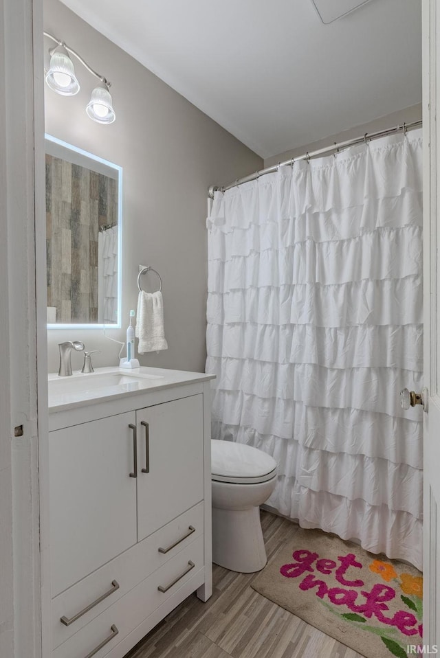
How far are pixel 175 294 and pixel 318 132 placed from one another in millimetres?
1584

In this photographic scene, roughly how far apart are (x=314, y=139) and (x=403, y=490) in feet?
7.68

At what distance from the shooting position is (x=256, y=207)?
7.06 feet

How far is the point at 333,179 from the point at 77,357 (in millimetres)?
1534

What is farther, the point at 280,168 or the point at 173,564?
the point at 280,168

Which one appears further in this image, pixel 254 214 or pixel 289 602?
pixel 254 214

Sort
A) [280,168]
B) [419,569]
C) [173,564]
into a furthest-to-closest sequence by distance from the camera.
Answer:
1. [280,168]
2. [419,569]
3. [173,564]

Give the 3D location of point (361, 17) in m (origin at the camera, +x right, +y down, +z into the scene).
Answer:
(0.64, -1.42, 1.61)

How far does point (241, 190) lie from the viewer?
2.21m

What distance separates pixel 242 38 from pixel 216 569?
255 cm

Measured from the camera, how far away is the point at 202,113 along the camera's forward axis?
2.27 m

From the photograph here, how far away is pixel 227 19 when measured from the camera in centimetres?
162

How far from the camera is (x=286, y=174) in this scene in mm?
1996

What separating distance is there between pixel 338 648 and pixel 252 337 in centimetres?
142

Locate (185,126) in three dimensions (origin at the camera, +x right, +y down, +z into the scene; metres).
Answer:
(-0.21, -1.23, 2.15)

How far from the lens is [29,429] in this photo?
46 cm

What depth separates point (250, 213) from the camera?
2168mm

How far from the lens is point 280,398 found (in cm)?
203

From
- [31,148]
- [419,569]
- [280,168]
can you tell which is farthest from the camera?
[280,168]

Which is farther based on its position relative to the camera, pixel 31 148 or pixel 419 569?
pixel 419 569

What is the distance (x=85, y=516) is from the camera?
39.2 inches

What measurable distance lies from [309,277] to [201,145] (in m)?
1.15

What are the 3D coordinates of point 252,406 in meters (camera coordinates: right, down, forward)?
(0.20, 0.48, 2.17)
